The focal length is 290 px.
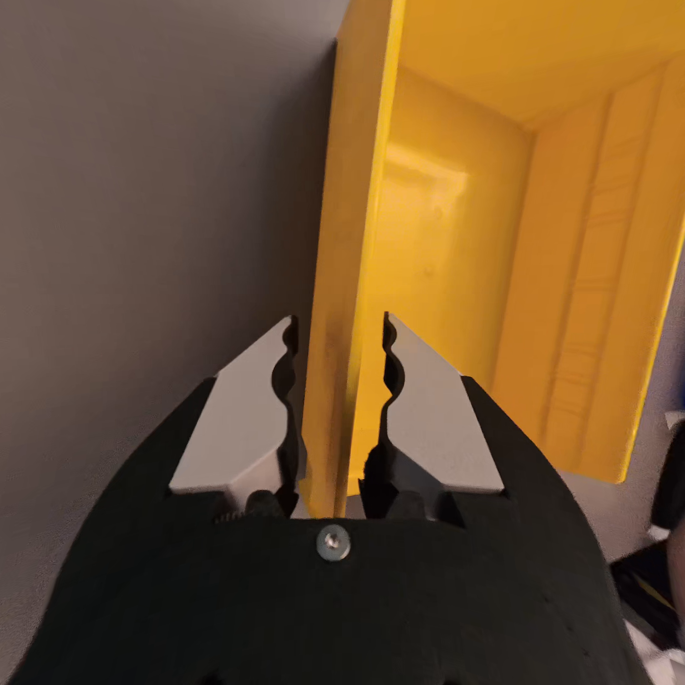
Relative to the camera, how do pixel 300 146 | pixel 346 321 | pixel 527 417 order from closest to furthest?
1. pixel 346 321
2. pixel 300 146
3. pixel 527 417

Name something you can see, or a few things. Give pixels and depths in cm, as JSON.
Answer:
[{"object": "yellow bin", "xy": [463, 222], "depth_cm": 23.5}, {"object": "grey counter", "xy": [148, 222], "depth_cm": 15.8}]

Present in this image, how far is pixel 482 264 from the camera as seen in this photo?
24.9cm

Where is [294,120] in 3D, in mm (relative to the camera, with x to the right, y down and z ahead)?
(-30, -138, 178)

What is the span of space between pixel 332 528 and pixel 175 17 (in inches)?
9.44

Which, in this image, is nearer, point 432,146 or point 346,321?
point 346,321

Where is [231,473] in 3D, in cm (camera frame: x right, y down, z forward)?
(-2.5, 3.0, 6.5)

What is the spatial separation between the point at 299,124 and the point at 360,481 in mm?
263

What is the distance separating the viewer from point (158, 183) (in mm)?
157

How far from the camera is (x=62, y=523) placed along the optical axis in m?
0.164

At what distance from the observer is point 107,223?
0.152 m

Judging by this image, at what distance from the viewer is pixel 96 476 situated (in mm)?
167

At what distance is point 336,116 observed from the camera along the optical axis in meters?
0.158

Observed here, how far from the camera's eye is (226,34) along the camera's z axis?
15.8cm

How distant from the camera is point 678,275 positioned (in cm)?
38.0

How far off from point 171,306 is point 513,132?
0.297m

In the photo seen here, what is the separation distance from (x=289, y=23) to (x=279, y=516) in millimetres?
249

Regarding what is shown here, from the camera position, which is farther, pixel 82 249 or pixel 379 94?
pixel 82 249
